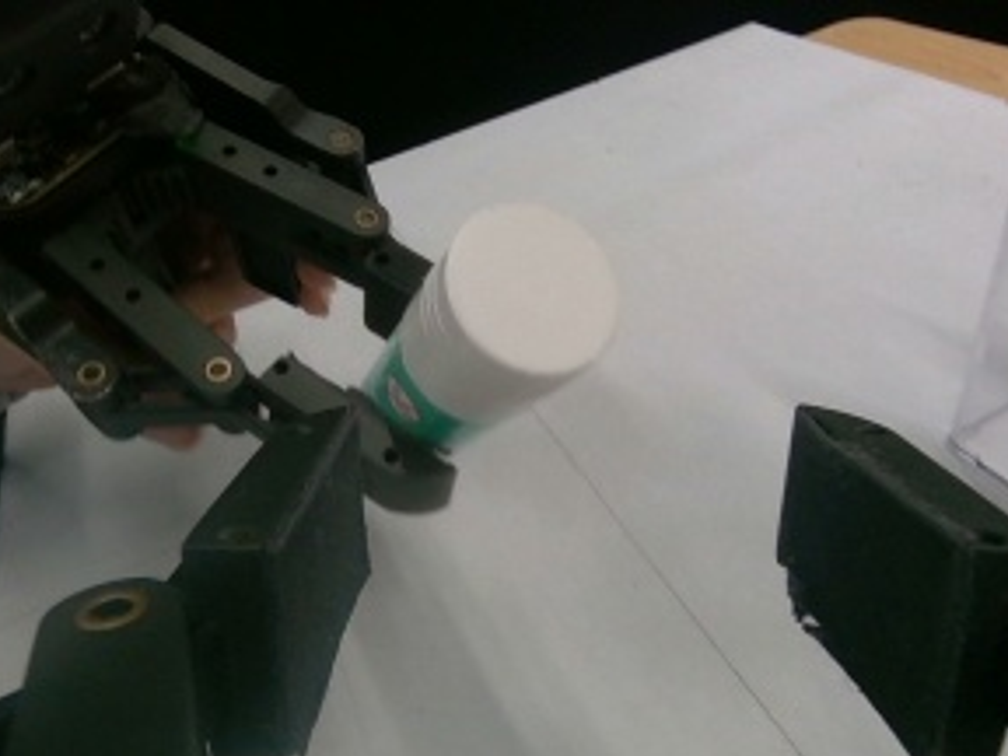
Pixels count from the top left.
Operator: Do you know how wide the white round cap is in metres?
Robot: 0.032
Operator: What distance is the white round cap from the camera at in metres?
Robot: 0.104
